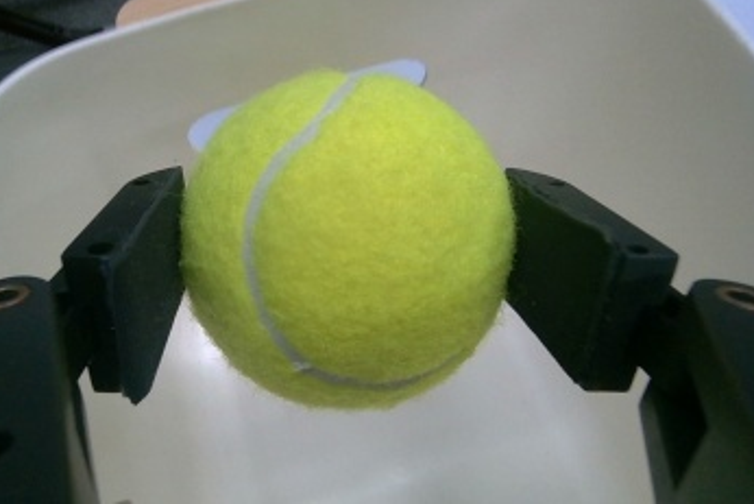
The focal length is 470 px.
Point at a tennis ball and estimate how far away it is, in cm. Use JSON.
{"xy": [345, 236], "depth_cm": 8.4}
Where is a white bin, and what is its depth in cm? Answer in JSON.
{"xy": [613, 79], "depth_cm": 13.5}
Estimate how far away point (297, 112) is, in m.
0.089
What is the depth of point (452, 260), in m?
0.088
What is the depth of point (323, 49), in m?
0.141
